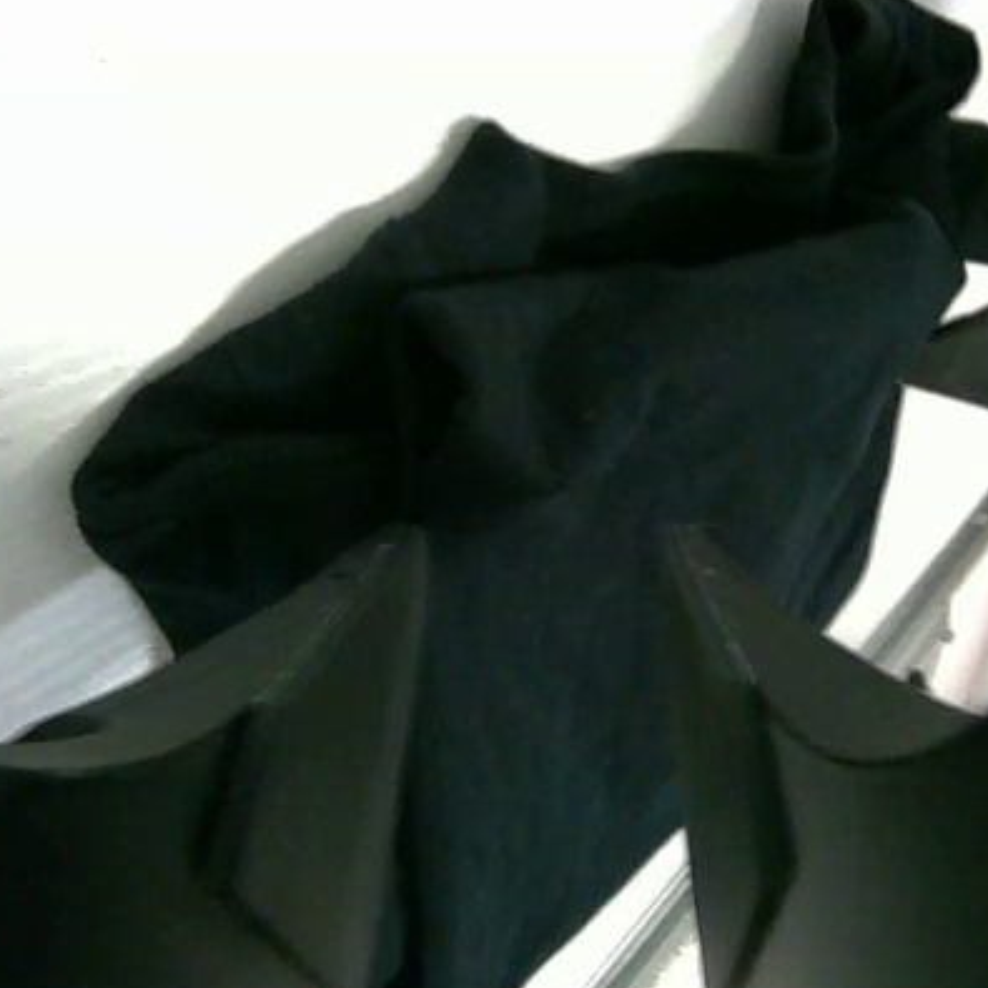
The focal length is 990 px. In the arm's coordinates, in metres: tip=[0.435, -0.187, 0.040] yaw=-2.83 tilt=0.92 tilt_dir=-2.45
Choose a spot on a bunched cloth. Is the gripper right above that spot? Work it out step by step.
Bunched cloth: pixel (595, 374)
Spot straight below the gripper: (457, 491)
Error right in the image ≈ 0.033 m
Error up in the image ≈ 0.007 m
Image right, in the arm's axes = (cos(yaw), sin(yaw)) = (cos(-2.83), sin(-2.83)) = (-0.952, -0.307)
Image up, in the arm's axes = (-sin(yaw), cos(yaw)) = (0.307, -0.952)
Move = error right · image right + error up · image up = 0.033 · (-0.952, -0.307) + 0.007 · (0.307, -0.952) = (-0.029, -0.017) m
New position = tip + move = (0.435, -0.187) + (-0.029, -0.017) = (0.406, -0.204) m
Distance to move = √((-0.029)² + (-0.017)²) = 0.034 m
Lined up (within 0.02 m)? 0.034 ≥ 0.02, so no
